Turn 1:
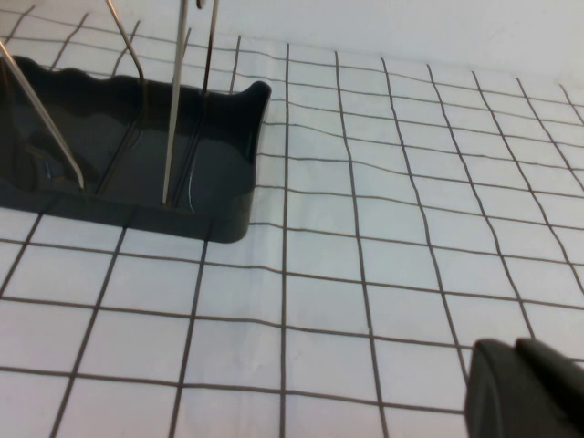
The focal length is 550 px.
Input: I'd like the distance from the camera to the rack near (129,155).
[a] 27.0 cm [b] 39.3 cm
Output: b
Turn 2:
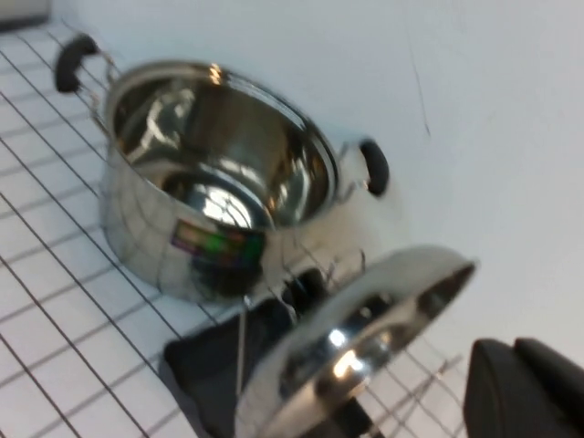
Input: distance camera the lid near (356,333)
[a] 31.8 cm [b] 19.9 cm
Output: a
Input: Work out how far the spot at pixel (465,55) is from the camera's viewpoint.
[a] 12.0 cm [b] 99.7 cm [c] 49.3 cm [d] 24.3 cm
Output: c
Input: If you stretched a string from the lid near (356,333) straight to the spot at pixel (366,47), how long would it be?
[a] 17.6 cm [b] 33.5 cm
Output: b
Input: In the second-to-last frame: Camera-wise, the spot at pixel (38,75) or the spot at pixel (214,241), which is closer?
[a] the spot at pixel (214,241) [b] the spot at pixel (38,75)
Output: a
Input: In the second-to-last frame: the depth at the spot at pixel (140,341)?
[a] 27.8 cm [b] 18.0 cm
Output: a
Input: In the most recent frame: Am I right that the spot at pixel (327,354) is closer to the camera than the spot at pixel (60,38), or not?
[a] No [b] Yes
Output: b
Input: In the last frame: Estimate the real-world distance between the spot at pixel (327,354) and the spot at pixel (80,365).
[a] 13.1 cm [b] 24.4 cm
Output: b
